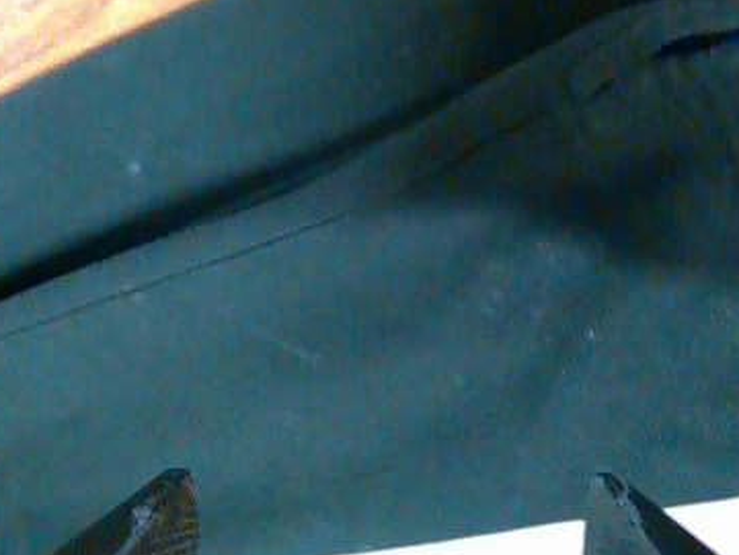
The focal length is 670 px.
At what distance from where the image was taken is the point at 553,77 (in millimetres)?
173

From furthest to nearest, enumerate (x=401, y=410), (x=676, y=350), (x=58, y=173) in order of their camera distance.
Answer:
(x=58, y=173), (x=401, y=410), (x=676, y=350)

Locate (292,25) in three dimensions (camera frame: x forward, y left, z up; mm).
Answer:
(200, 23, 75)

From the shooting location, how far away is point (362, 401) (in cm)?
19.8

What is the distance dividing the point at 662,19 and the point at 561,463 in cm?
11.9

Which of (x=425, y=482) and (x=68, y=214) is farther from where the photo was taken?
(x=68, y=214)

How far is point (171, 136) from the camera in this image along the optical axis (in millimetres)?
215

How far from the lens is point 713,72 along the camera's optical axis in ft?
0.53

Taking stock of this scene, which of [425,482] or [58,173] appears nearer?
[425,482]

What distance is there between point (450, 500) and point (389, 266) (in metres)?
0.07

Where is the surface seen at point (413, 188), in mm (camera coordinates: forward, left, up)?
(185, -12, 25)

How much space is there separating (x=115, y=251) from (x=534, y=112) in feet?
0.47

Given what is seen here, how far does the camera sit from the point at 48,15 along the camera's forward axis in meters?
0.23

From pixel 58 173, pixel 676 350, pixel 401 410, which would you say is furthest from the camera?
pixel 58 173

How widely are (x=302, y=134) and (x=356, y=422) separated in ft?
0.29

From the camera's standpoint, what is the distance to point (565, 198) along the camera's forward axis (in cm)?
17.9

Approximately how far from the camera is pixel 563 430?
0.18m

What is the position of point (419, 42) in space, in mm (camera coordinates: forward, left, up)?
(189, -14, 67)

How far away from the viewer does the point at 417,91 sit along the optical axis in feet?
0.62

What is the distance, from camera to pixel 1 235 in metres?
0.24

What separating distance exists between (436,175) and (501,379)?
0.196 ft

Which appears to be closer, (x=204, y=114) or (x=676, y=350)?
(x=676, y=350)

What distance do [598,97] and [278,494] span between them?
0.15m
